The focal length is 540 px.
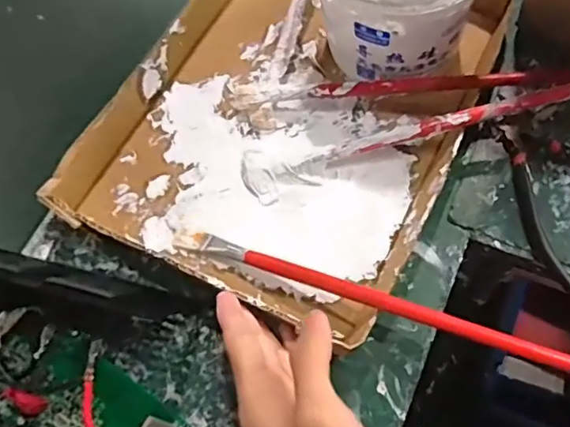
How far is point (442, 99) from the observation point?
0.40 meters

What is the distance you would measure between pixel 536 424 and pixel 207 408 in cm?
66.2

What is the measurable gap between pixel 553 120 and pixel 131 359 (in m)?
0.34

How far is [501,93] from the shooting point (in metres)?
0.40

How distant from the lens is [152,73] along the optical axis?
425 mm

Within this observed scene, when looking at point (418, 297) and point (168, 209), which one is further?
point (168, 209)

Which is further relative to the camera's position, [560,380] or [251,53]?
[560,380]

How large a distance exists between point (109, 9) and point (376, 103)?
38.13 inches

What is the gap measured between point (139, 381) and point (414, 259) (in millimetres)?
195

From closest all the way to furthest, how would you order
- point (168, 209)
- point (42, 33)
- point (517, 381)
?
point (168, 209) → point (517, 381) → point (42, 33)

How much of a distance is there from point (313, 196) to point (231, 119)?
3.64 inches

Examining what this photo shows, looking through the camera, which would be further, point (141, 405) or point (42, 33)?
point (42, 33)

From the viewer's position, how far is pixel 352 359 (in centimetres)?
35.3

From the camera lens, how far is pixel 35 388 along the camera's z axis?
374 millimetres

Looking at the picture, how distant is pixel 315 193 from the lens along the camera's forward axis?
0.39 meters

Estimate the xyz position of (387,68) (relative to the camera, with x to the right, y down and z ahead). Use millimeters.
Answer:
(75, -106, 384)

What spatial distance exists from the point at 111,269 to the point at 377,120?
218 mm

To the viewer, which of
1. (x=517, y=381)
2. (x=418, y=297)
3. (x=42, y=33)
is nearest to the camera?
(x=418, y=297)

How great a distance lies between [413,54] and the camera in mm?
364

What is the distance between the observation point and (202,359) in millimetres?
372

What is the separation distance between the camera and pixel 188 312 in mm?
384

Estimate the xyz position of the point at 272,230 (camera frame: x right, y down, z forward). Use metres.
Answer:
(-0.007, 0.011, 0.387)

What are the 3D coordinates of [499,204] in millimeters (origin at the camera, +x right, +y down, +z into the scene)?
(154, -6, 369)
